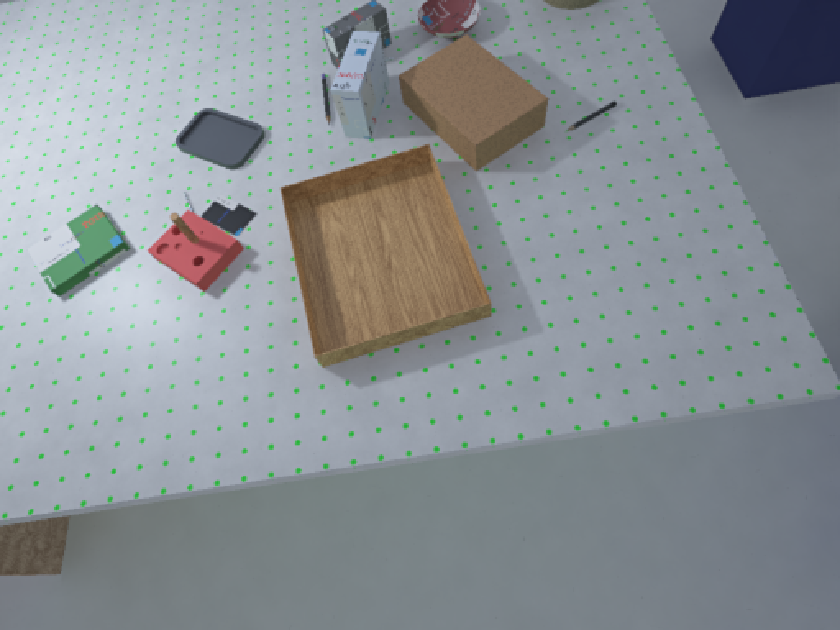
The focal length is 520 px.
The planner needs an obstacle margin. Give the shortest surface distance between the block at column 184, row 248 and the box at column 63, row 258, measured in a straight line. 56 millimeters
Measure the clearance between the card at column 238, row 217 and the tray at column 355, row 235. 55 millimeters
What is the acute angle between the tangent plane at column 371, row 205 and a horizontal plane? 0°
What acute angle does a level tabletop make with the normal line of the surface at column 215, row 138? 90°
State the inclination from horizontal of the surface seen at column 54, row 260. 0°
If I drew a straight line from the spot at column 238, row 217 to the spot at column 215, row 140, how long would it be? 190 millimeters
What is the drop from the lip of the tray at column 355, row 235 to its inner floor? 40 millimeters
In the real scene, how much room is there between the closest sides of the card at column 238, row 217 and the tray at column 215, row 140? 56 millimeters
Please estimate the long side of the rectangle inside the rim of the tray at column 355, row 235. 305 millimeters
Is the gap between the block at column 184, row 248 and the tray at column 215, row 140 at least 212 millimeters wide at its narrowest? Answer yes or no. No
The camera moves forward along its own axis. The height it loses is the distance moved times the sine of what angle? 64°
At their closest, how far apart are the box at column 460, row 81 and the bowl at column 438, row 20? 49 millimeters
